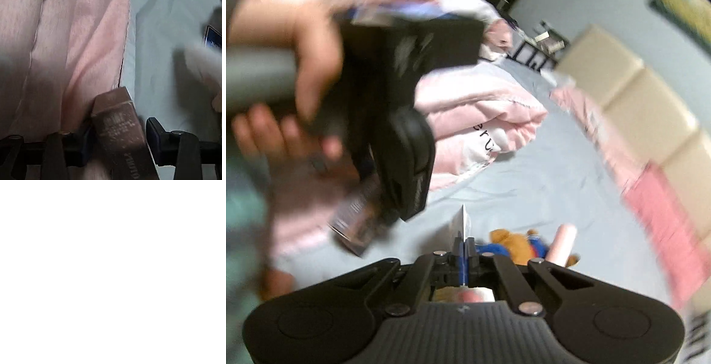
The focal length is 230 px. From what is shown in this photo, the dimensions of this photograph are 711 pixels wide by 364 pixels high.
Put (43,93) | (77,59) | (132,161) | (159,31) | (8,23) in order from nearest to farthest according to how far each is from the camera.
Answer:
(8,23) < (43,93) < (132,161) < (77,59) < (159,31)

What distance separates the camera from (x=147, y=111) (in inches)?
7.77

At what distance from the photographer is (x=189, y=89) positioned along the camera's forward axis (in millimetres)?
207

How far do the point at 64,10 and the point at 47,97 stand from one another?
0.045 m

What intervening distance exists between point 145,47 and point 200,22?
0.239 feet

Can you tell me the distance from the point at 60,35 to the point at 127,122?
61 mm

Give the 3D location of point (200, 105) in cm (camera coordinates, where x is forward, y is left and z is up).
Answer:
(20.7, -8.7, -1.6)

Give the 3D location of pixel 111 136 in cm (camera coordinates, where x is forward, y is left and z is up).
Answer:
(12.9, 0.0, -2.7)

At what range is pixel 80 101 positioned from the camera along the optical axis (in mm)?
160

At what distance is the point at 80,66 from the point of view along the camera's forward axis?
0.168m

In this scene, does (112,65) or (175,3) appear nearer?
(112,65)

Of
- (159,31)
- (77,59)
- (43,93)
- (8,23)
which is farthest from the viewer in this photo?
(159,31)

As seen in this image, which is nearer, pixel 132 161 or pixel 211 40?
pixel 132 161

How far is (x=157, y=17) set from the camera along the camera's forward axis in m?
0.210

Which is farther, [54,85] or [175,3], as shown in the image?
[175,3]

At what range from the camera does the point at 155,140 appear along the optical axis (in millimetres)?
114

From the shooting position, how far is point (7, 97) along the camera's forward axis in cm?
9.2

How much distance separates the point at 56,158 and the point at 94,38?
116 millimetres

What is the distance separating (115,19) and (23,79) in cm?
11.3

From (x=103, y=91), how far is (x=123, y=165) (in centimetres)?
6.1

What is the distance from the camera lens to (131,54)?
193 mm

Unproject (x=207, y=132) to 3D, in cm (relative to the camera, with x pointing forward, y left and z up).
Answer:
(20.5, -9.4, -4.4)

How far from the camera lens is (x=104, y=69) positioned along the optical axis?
0.573ft
